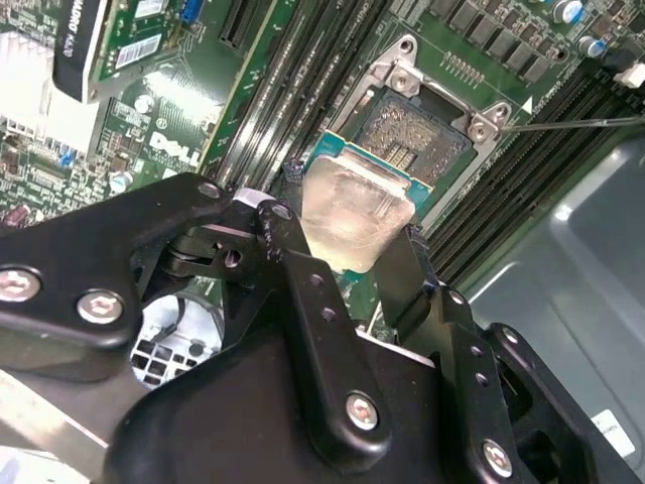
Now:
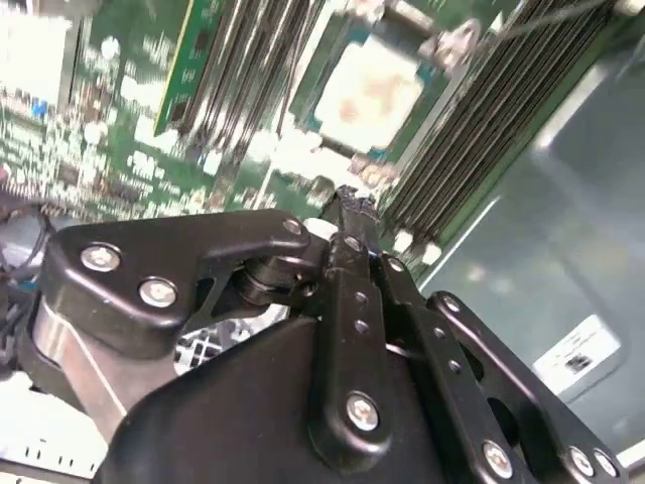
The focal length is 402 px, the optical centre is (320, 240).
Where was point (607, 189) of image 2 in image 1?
[624, 275]
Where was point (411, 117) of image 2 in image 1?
[439, 182]
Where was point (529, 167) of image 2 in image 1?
[546, 238]
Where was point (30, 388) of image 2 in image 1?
hidden
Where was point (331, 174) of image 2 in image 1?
hidden
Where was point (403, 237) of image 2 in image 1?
hidden
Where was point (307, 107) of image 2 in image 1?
hidden
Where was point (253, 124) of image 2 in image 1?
hidden
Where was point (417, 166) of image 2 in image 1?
[438, 229]
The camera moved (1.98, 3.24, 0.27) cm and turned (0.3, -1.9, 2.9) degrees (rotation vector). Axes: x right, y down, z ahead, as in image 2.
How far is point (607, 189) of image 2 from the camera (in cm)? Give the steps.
In image 1: (624, 275)
Lens distortion: small
Corrected for the turn = (624, 275) rotated by (-0.3, 1.9, -2.9) degrees = (647, 262)
Parallax in y = 262 - 189 = 73 px
Pixels from centre = 262 - 240 = 22 px
Depth = (focal length · move down - pixels from centre · move ahead) / parallax = (402 · 3.24 - 22 · 0.27) / 73 = (1302.48 - 5.94) / 73 = 1296.54 / 73 = 17.8 cm
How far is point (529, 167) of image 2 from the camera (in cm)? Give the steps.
In image 1: (546, 238)
Lens distortion: small
Corrected for the turn = (546, 238) rotated by (-0.3, 1.9, -2.9) degrees = (564, 228)
Parallax in y = 228 - 167 = 61 px
Pixels from centre = 228 - 240 = -12 px
Depth = (focal length · move down - pixels from centre · move ahead) / parallax = (402 · 3.24 - (-12) · 0.27) / 61 = (1302.48 - (-3.24)) / 61 = 1305.72 / 61 = 21.4 cm
